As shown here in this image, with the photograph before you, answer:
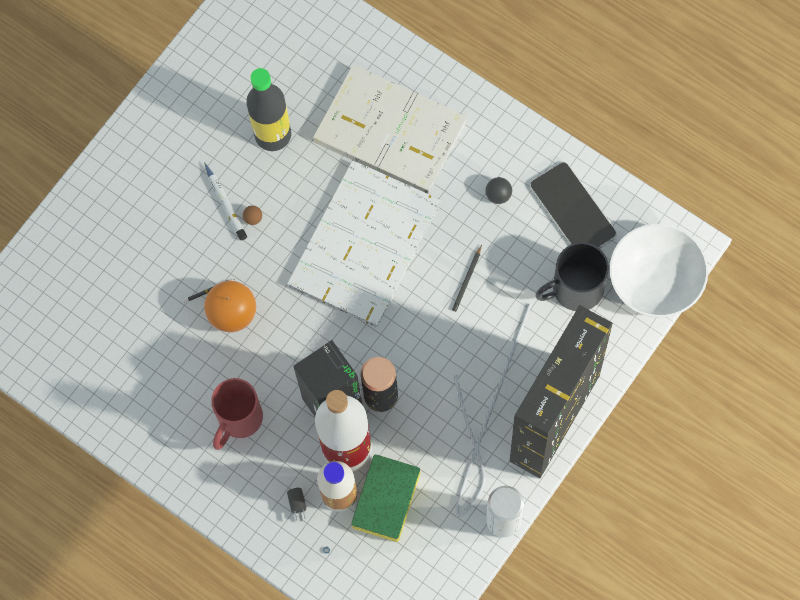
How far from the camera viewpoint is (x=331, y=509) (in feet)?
10.60

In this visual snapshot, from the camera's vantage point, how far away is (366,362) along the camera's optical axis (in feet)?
10.39

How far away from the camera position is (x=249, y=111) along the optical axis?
3.29m

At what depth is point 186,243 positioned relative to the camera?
3369mm

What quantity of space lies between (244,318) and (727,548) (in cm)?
127.1

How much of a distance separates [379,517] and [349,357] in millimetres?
267

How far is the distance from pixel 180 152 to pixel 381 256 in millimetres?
375

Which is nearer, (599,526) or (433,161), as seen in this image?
(433,161)

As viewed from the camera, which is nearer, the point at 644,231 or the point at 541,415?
the point at 541,415

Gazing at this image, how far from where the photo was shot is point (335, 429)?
3.05 meters

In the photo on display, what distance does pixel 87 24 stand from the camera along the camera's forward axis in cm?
444.2

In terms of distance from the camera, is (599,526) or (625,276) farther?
(599,526)

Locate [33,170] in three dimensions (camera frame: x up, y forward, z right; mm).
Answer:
(266, 4347, -752)

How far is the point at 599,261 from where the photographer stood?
10.769ft

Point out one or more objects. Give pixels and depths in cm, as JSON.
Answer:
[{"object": "bottle", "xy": [268, 112], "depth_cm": 327.0}, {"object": "mug", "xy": [578, 277], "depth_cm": 333.2}]

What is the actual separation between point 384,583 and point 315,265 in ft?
1.69

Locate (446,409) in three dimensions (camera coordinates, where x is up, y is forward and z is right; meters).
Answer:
(-0.169, 3.278, 0.072)

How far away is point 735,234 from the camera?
426.8 cm
